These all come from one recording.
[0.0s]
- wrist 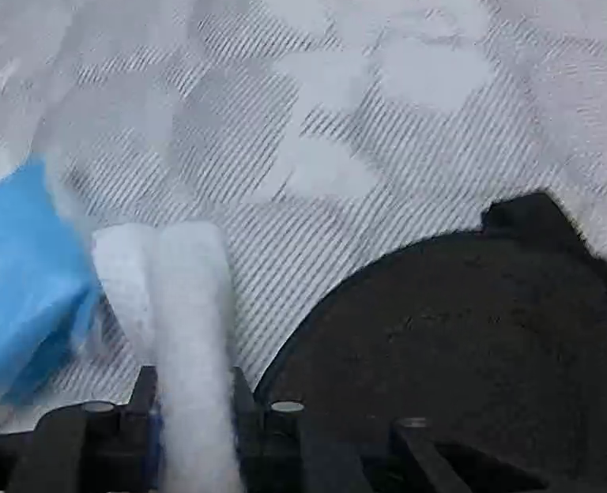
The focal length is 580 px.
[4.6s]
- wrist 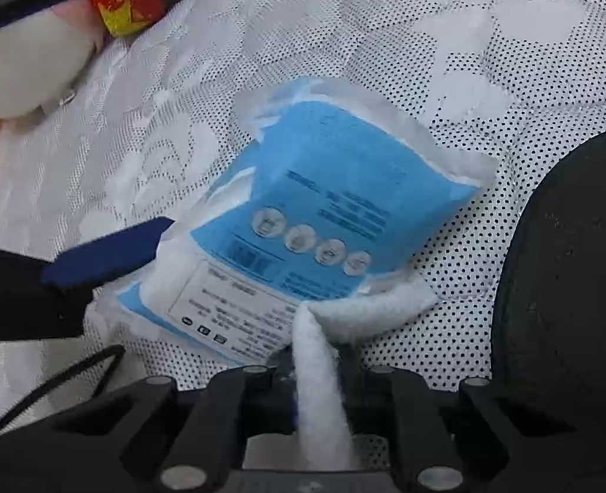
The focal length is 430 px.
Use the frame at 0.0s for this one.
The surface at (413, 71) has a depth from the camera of 0.23m.
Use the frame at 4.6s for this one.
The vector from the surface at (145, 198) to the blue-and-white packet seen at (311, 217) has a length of 0.16m.
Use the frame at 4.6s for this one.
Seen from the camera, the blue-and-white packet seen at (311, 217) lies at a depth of 0.13m.
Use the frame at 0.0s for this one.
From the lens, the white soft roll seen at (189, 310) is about 0.14m away.
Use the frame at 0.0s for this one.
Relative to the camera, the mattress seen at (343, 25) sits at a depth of 0.24m.
